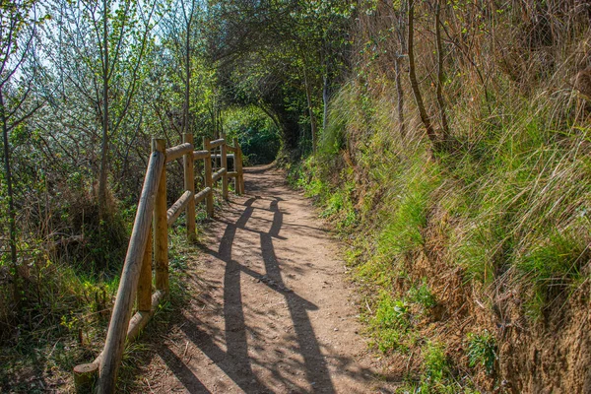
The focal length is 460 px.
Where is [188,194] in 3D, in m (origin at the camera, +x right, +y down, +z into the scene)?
(-1.33, -0.03, 5.72)

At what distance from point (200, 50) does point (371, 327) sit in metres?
8.92

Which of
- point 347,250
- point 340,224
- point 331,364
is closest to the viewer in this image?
point 331,364

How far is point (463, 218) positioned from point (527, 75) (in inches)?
50.2

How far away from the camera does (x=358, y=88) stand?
7.72 meters

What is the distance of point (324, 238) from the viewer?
6.30 m

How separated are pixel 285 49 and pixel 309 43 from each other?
0.94m

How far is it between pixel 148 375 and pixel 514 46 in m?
3.77

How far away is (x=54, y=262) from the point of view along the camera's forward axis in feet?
13.9

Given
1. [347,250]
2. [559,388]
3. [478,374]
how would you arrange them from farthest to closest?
[347,250] → [478,374] → [559,388]

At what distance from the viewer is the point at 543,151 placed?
110 inches

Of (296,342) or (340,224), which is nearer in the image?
(296,342)

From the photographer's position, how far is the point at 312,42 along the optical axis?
10719 mm

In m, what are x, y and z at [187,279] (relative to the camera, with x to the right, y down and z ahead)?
(-1.10, 0.84, 4.70)

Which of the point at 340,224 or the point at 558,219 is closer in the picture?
the point at 558,219

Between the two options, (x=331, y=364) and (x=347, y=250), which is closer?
(x=331, y=364)

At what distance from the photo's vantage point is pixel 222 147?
9.49m

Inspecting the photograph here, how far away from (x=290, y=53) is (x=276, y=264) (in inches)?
301

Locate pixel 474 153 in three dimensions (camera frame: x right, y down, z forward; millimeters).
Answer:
(1384, -339, 3553)

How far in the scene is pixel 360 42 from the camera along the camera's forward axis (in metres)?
8.01

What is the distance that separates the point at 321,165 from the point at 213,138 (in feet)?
17.5

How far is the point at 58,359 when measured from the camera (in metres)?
3.16

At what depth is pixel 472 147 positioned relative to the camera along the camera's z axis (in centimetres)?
361
